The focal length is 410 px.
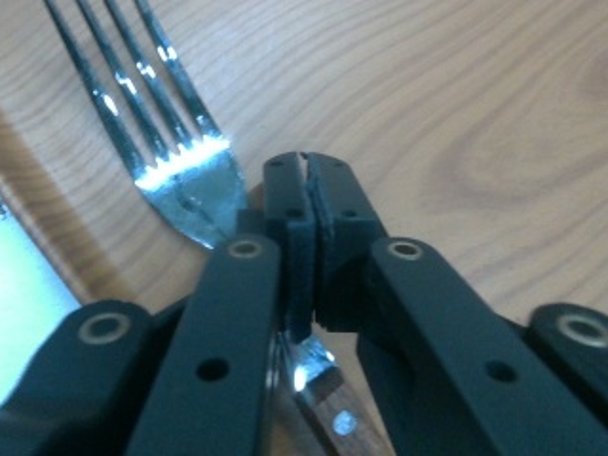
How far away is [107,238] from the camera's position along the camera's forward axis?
9.4cm

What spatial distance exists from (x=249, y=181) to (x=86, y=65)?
0.155 feet

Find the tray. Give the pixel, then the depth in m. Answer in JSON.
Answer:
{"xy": [487, 114], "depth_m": 0.132}

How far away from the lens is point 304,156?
0.110 meters

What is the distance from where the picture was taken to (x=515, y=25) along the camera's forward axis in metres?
0.136

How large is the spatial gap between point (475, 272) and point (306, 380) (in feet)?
0.210

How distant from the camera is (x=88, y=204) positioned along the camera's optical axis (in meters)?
0.094

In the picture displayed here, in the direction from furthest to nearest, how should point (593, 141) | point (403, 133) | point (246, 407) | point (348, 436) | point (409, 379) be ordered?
point (593, 141) > point (403, 133) > point (348, 436) > point (409, 379) > point (246, 407)

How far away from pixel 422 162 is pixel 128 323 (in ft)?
0.309

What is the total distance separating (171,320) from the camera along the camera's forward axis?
6.9 centimetres

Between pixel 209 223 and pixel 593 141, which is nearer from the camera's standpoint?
pixel 209 223

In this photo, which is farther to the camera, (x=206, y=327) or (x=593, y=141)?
(x=593, y=141)

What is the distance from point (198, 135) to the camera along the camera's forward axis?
10.2cm

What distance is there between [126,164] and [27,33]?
37mm

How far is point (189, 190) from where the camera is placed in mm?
101

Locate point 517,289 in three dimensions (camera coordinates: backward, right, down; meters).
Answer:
(-0.135, 0.067, 0.020)

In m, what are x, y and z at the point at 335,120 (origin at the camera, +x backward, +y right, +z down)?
(-0.115, 0.008, -0.030)

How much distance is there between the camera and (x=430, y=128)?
0.125 meters
